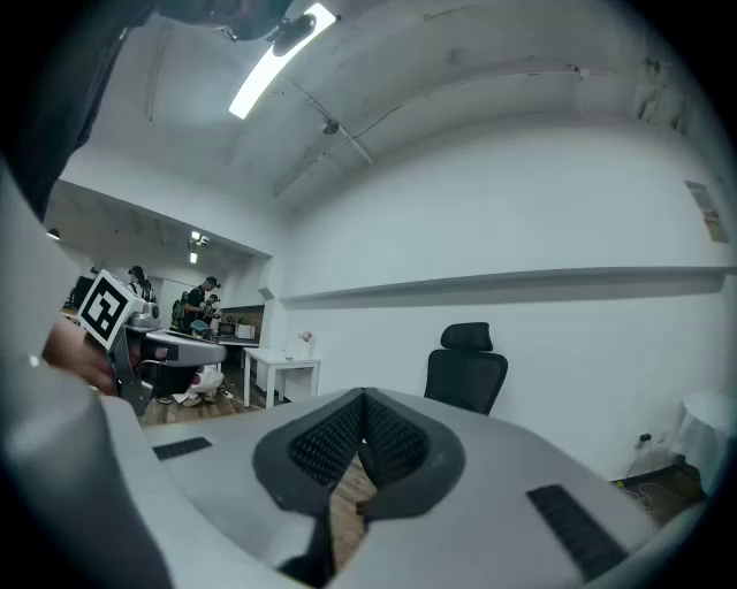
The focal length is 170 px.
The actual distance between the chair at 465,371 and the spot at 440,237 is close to eighty-seven centimetres.
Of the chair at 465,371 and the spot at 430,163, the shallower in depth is the chair at 465,371.
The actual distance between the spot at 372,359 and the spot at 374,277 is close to sixty-seven centimetres.
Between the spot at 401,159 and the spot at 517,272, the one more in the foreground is the spot at 517,272.
